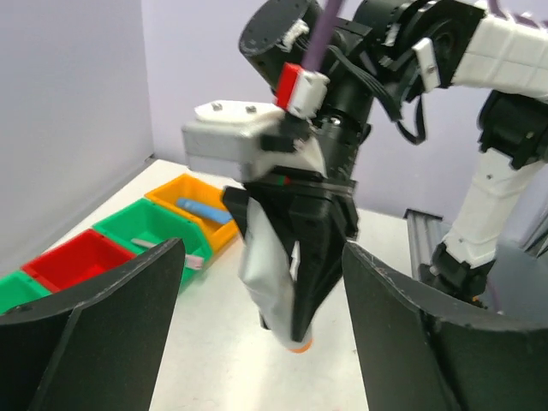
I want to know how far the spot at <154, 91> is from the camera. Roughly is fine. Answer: 0.88 metres
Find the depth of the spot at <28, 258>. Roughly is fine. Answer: 0.64 metres
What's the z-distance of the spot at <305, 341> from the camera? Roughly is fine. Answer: 0.25 metres
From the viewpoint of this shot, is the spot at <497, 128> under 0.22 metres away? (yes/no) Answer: no
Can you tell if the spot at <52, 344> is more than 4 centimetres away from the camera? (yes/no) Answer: yes
